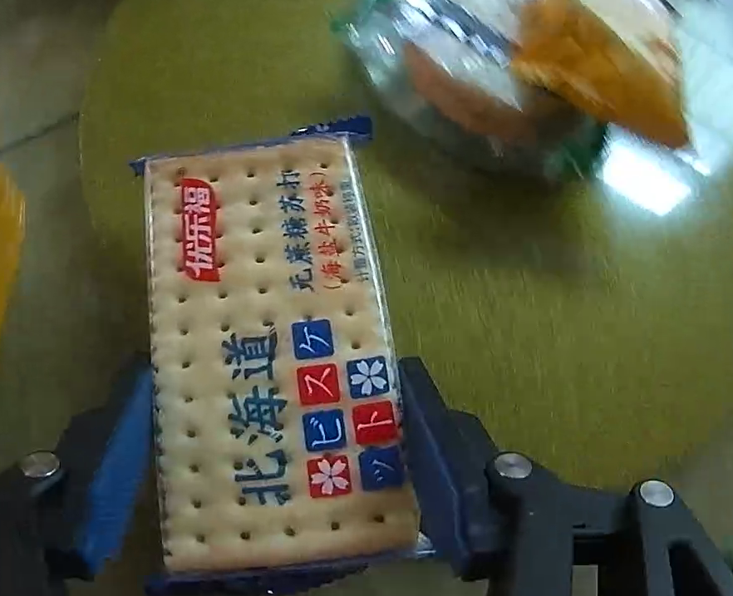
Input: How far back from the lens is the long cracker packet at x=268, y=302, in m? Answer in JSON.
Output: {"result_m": 0.11}
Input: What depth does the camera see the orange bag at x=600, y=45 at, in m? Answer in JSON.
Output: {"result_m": 0.12}
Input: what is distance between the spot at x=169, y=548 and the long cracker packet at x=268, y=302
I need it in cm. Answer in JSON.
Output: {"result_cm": 6}
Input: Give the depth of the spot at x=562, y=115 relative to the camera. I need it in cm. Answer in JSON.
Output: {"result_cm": 14}
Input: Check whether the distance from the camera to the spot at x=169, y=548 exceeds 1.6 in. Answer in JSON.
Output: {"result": true}
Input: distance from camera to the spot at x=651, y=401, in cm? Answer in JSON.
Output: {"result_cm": 14}
